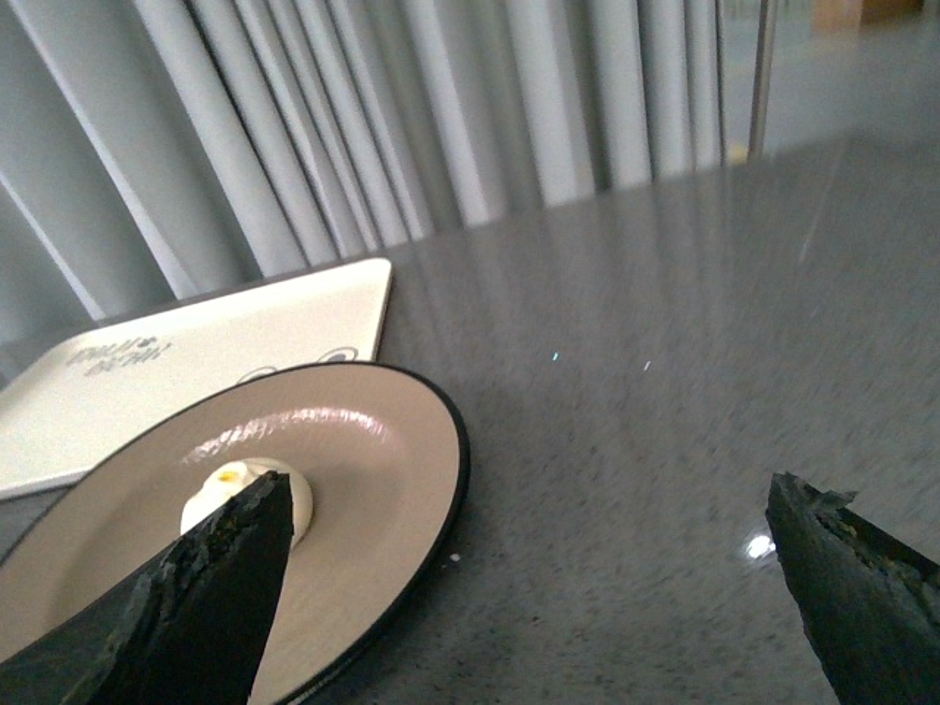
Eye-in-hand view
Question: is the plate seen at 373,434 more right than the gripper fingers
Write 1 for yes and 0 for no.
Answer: 0

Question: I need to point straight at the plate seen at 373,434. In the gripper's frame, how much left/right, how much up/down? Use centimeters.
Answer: left: 6.3 cm and down: 13.1 cm

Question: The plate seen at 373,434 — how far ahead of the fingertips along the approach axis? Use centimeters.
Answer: 18.8 cm

